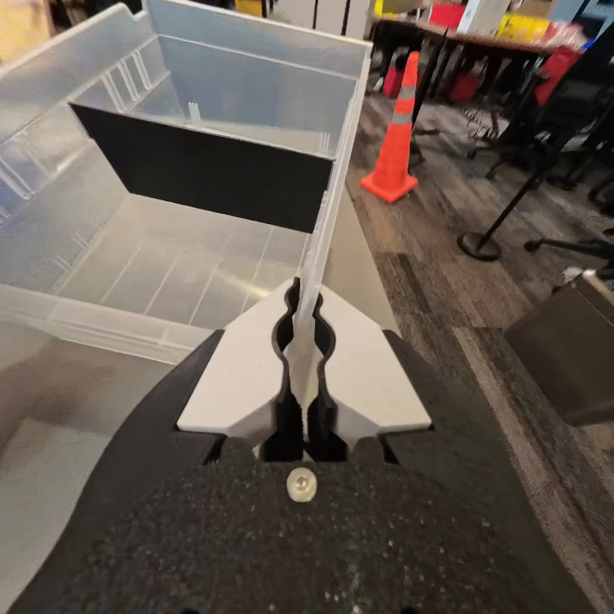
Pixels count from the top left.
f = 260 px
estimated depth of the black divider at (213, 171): 201 millimeters
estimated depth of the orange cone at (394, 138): 1539 millimeters
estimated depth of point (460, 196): 1949 millimeters
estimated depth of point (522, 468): 830 millimeters
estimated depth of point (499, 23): 1742 millimeters
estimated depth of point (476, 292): 1307 millimeters
